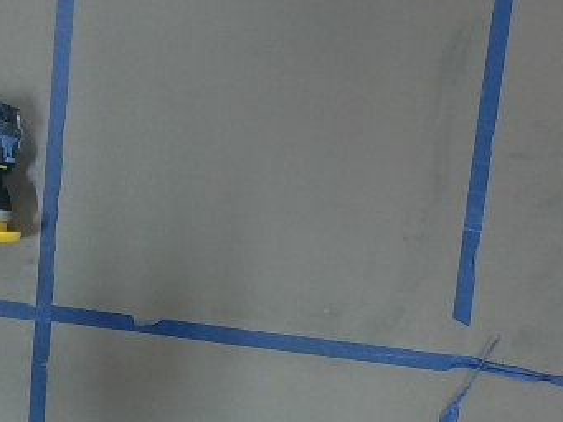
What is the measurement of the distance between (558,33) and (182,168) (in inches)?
8.54

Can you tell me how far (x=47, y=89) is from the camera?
454mm

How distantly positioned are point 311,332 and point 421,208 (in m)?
0.094

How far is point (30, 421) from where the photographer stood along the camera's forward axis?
1.518 ft

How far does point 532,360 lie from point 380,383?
8.6cm

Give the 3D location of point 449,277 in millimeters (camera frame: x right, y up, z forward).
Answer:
(93, -37, 418)

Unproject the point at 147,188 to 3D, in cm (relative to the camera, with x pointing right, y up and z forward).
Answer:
(-7.6, 1.2, 44.5)

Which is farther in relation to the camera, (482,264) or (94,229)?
(94,229)

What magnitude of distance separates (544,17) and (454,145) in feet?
0.265

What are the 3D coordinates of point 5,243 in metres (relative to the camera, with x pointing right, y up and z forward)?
(-0.160, -0.019, 0.461)

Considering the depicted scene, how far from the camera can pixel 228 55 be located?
0.435 meters

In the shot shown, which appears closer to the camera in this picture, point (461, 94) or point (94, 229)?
point (461, 94)

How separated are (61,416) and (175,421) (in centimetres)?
7.0

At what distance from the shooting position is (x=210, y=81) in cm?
43.7

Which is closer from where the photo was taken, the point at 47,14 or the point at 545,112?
the point at 545,112

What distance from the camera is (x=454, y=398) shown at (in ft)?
1.375

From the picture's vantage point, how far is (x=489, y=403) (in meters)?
0.416

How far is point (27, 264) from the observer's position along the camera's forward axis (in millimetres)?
460

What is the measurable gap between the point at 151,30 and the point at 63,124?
73 millimetres

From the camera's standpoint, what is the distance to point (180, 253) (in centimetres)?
44.3

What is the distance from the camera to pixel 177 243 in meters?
0.443
